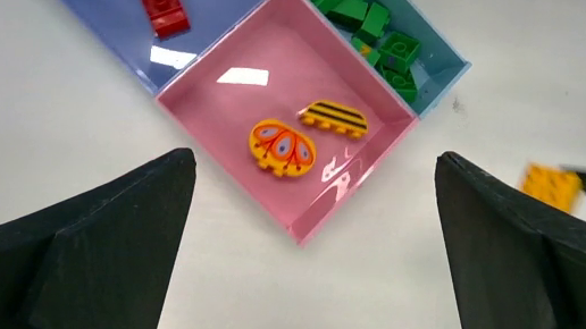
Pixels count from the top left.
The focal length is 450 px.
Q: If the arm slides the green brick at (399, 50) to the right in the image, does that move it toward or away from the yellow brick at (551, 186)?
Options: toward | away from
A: toward
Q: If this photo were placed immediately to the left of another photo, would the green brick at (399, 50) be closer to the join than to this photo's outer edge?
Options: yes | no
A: yes
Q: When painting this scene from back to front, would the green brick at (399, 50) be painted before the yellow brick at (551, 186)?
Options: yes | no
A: yes
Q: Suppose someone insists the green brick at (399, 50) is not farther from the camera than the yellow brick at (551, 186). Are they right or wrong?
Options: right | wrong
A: wrong
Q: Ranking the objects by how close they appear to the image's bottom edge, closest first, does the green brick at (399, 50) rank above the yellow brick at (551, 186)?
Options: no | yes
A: no
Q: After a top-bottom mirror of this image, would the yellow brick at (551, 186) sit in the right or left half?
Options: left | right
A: right
